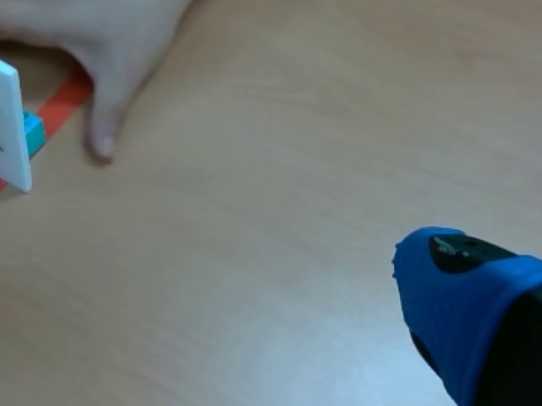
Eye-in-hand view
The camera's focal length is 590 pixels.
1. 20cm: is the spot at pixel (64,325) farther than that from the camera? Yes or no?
yes
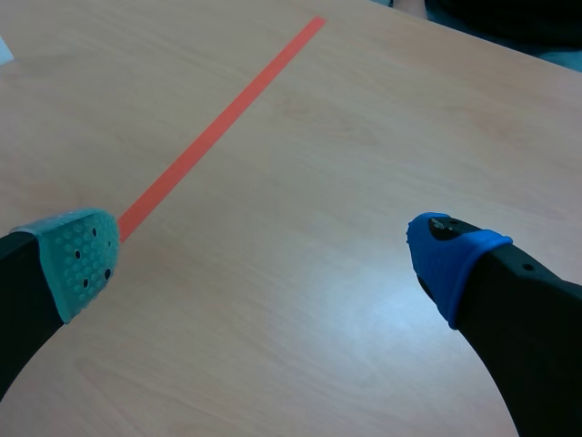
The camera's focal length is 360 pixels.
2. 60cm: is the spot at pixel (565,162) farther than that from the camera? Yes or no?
no
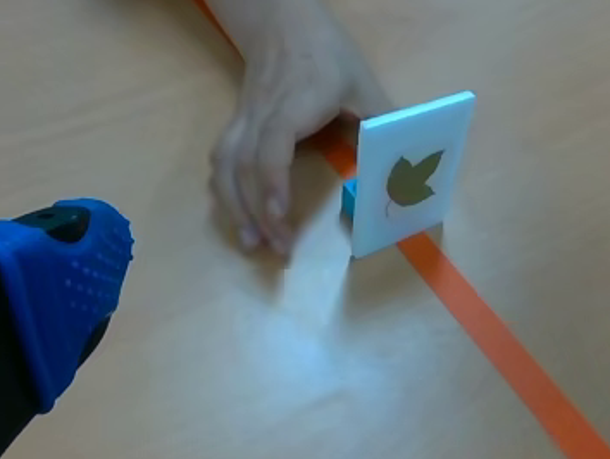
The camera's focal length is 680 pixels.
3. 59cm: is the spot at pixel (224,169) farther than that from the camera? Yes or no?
no
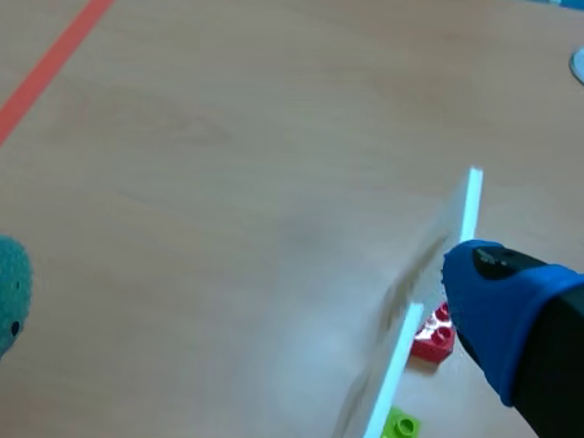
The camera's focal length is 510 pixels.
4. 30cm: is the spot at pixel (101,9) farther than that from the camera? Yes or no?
yes
